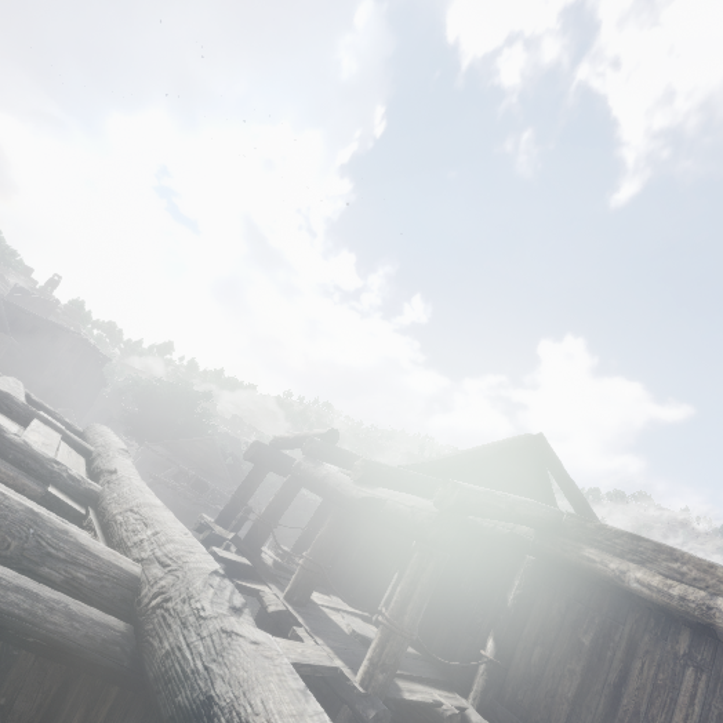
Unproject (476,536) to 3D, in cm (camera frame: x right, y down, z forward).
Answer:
(208, 319, 779)

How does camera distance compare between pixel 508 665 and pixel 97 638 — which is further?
pixel 508 665

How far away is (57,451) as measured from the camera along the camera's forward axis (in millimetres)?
5495

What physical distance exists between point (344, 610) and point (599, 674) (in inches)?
167

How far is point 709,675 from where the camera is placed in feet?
15.3

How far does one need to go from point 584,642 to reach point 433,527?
2477mm

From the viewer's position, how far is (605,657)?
5.43 meters

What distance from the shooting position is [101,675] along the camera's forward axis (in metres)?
2.29

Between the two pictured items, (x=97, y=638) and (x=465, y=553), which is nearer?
(x=97, y=638)

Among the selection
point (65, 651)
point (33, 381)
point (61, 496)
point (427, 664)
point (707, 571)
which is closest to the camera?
point (65, 651)

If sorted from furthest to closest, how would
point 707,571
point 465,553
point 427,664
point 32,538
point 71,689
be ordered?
point 465,553 > point 427,664 > point 707,571 > point 71,689 > point 32,538

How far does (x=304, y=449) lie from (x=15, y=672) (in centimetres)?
599

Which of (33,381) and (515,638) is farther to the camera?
(33,381)

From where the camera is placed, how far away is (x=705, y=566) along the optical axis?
5.26m

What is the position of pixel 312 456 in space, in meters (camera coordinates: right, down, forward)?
(-1.05, 2.13, 9.59)

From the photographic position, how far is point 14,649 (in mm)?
4562

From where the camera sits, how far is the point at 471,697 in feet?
20.3

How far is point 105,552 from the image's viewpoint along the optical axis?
8.78 feet

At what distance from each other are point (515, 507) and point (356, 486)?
2595mm

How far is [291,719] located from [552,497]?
14734mm

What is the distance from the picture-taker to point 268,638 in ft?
6.71

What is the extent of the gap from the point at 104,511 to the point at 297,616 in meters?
3.83

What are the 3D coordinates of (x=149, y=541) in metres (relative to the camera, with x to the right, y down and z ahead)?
(-1.48, 1.29, 3.10)
